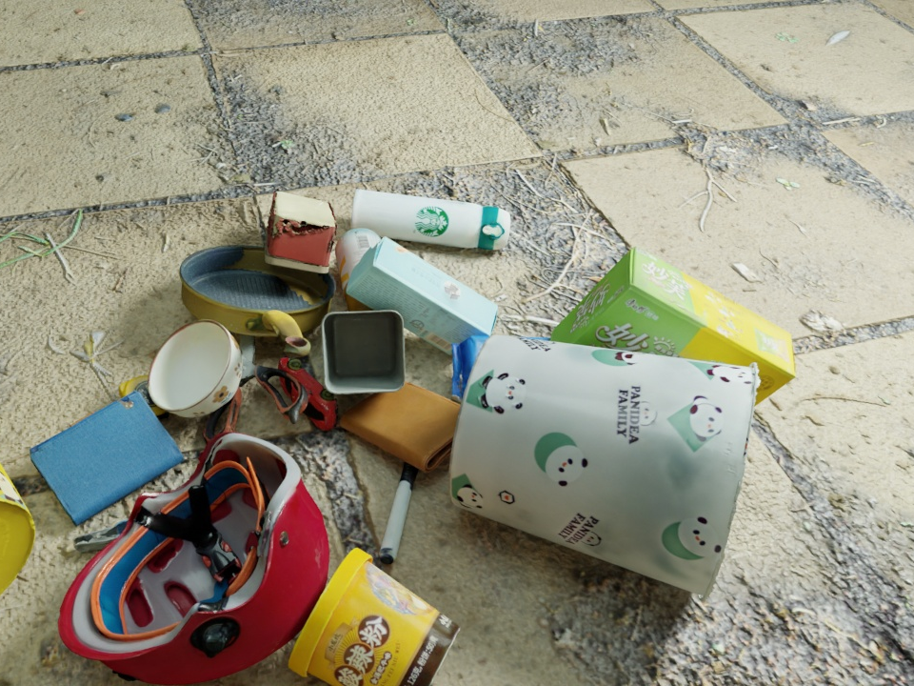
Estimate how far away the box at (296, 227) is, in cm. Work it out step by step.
Opposite edges: (306, 197), (293, 269)
Actual size parallel to the image plane ~ 9.8 cm
Apparent size = sqrt((306 - 293)**2 + (269 - 197)**2) = 73 px
Focal length ~ 870 px
Depth = focal length * actual size / apparent size = 870 * 9.8 / 73 = 116.8 cm
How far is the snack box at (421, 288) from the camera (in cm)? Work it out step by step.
Opposite edges: (362, 256), (490, 335)
Actual size parallel to the image plane ~ 18.2 cm
Apparent size = sqrt((490 - 362)**2 + (335 - 256)**2) = 150 px
Depth = focal length * actual size / apparent size = 870 * 18.2 / 150 = 105.6 cm
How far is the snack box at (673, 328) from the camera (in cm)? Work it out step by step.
Opposite edges: (573, 307), (795, 376)
Actual size parallel to the image plane ~ 25.5 cm
Apparent size = sqrt((795 - 573)**2 + (376 - 307)**2) = 232 px
Depth = focal length * actual size / apparent size = 870 * 25.5 / 232 = 95.6 cm
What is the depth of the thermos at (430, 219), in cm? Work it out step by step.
Opposite edges: (352, 211), (510, 230)
Actual size parallel to the image plane ~ 22.8 cm
Apparent size = sqrt((510 - 352)**2 + (230 - 211)**2) = 159 px
Depth = focal length * actual size / apparent size = 870 * 22.8 / 159 = 124.8 cm
